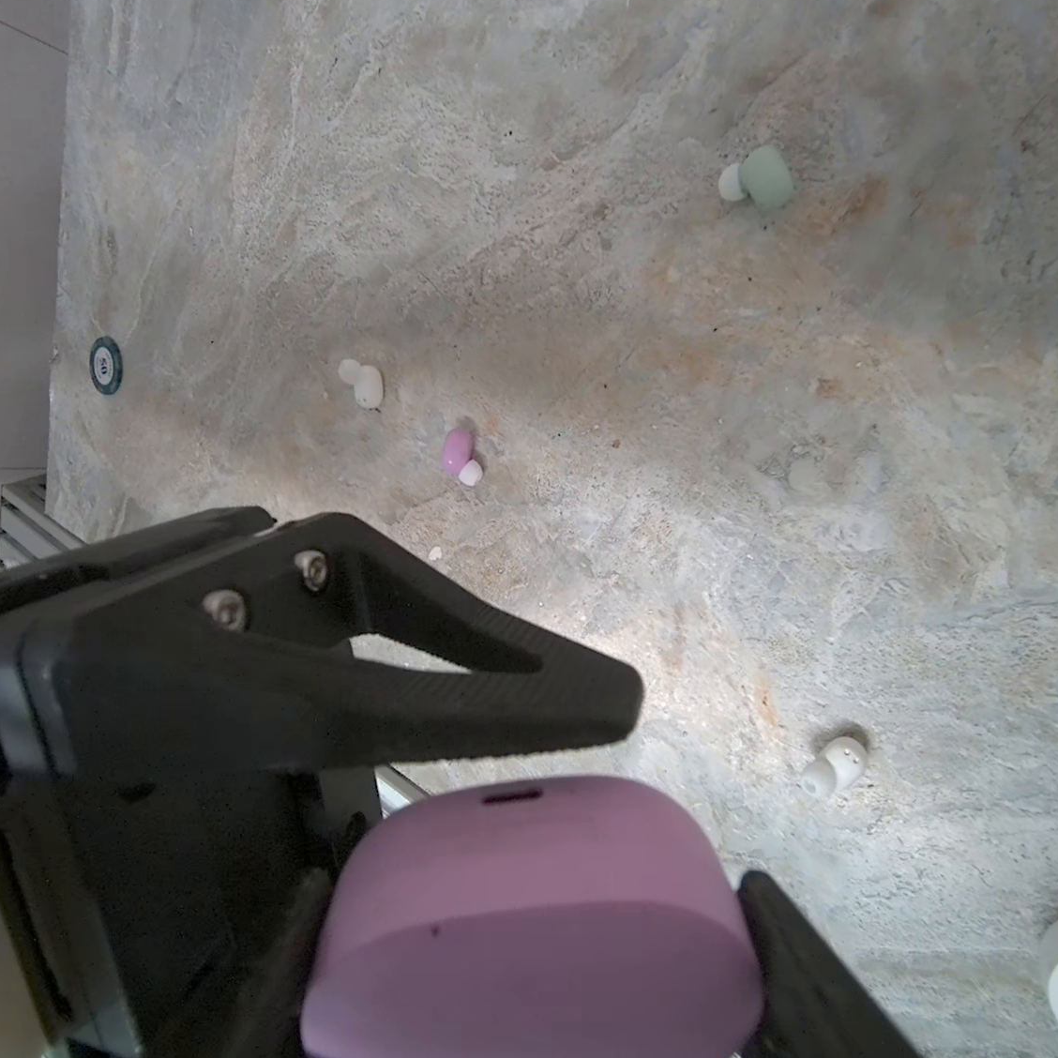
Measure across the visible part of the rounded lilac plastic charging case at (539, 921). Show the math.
Actual size ~ 5.3 cm
Edges: (325, 921), (746, 921)
Size in the image = 746 - 325 = 421 px
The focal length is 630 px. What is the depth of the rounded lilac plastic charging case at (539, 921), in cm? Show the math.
Distance from the camera = focal length * actual size / size in the image = 630 * 5.3 / 421 = 7.9 cm
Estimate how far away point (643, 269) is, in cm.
27.2
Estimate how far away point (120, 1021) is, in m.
0.10
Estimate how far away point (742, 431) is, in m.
0.26
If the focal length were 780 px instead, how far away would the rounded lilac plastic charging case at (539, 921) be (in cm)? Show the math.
Distance from the camera = focal length * actual size / size in the image = 780 * 5.3 / 421 = 9.8 cm
